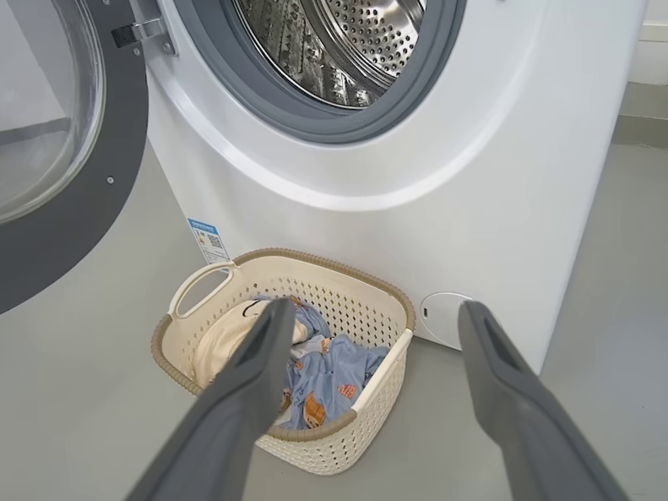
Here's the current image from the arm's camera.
farther from viewpoint the spot at column 605, row 37 vs the spot at column 541, row 249:
The spot at column 541, row 249.
dist the basket located at column 338, row 448 to the spot at column 605, row 37:
381 millimetres.
closer one (the spot at column 91, row 323, the basket located at column 338, row 448):
The basket located at column 338, row 448.
the spot at column 92, row 133/the spot at column 214, row 283 closer to camera:
The spot at column 92, row 133.
depth to the spot at column 491, row 484:
423 millimetres.
